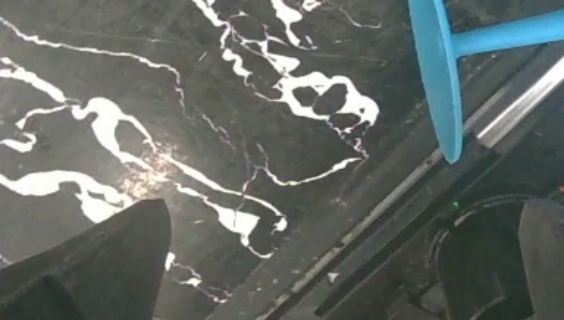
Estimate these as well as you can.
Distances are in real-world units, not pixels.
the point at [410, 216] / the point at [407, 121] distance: 5.4 cm
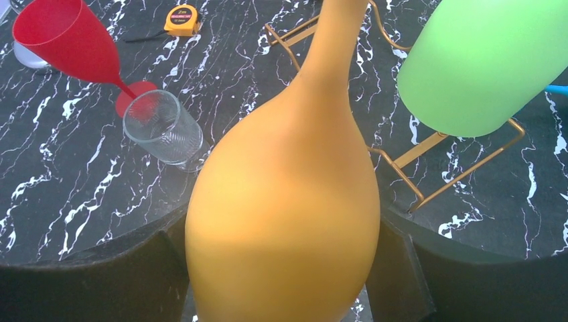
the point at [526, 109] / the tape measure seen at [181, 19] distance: 55.2 cm
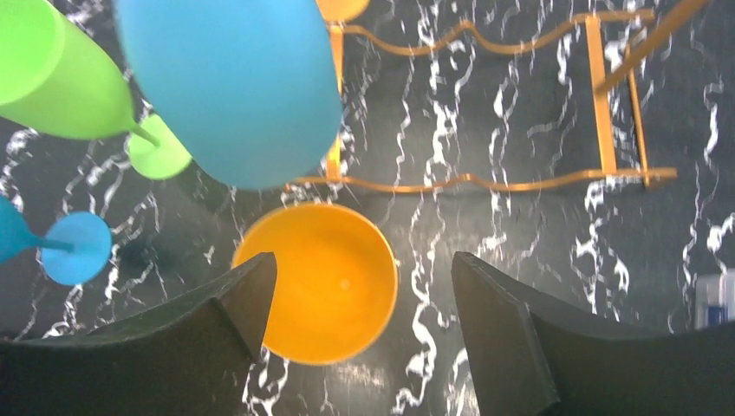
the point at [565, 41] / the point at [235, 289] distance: 41.9 cm
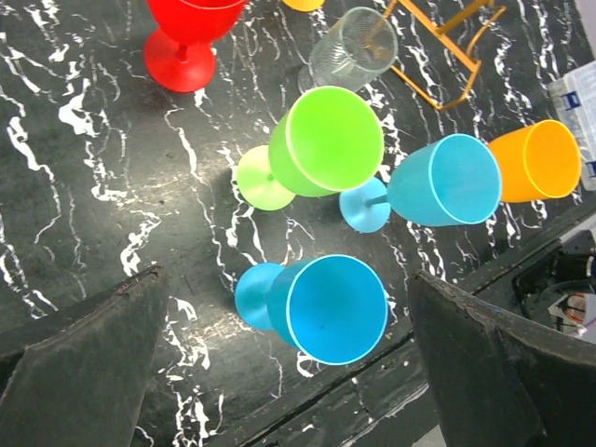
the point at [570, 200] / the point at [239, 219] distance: 57.0 cm
